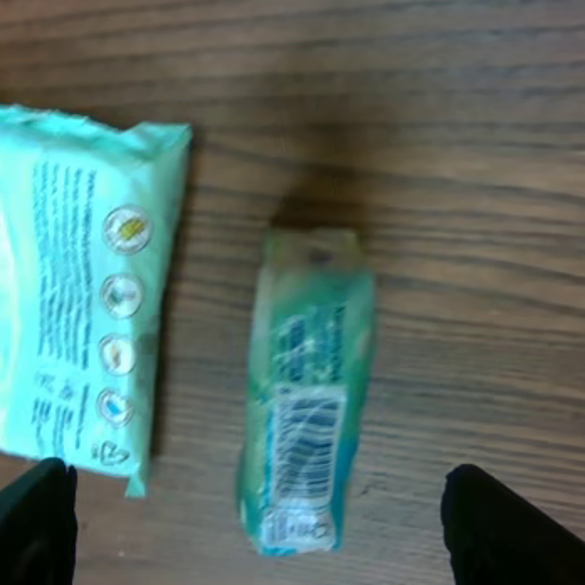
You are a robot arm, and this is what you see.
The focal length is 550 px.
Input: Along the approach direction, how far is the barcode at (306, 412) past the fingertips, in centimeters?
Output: ~3.1 centimeters
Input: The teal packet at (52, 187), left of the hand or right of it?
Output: left
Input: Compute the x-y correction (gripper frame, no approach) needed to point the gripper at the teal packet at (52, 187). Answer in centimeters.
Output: 5.9 centimeters to the left, 3.7 centimeters up
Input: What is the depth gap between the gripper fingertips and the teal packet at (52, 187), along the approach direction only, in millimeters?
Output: ~70 millimeters
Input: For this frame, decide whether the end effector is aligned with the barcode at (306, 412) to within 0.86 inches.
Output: yep
